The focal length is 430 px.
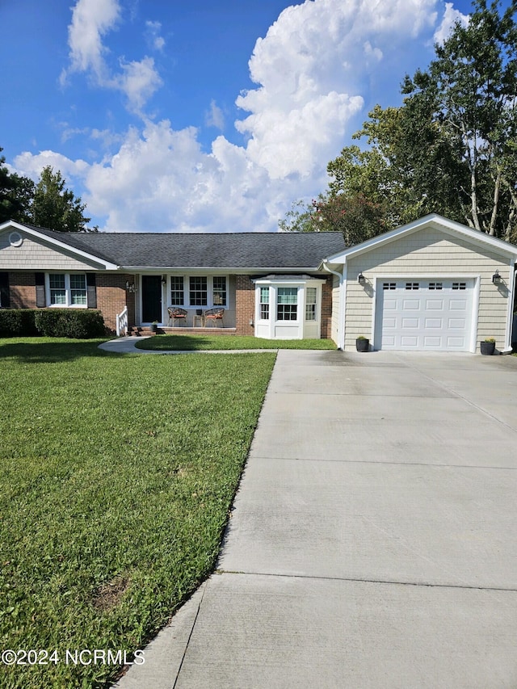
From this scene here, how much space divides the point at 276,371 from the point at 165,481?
6.19 metres

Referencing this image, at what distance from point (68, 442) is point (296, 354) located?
336 inches

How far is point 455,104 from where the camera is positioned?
2300 centimetres

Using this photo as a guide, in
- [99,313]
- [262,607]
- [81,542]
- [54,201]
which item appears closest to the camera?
[262,607]

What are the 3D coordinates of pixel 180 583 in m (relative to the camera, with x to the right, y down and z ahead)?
(-0.48, 1.48, 2.66)

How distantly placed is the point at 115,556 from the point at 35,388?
5.93 metres

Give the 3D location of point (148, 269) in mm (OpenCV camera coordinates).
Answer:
(-4545, -3097, 17781)

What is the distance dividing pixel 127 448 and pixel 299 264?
13.6 m

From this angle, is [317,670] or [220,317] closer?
[317,670]

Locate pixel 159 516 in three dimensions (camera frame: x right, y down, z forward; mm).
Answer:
(-788, 1370, 3436)

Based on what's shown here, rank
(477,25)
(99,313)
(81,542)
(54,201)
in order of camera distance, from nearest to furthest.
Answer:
(81,542), (99,313), (477,25), (54,201)

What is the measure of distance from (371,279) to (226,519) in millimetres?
11345

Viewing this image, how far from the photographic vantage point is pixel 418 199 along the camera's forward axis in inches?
965

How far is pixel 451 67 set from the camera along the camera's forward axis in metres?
23.0

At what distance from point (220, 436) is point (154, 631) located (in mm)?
3046

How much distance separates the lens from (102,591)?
8.47 ft

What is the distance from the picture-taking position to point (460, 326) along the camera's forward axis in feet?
44.5

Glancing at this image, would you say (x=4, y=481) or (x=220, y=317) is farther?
(x=220, y=317)

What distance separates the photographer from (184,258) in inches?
738

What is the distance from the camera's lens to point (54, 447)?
4875 millimetres

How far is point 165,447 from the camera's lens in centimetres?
496

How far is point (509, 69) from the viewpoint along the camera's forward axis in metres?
22.0

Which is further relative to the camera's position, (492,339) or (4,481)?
(492,339)
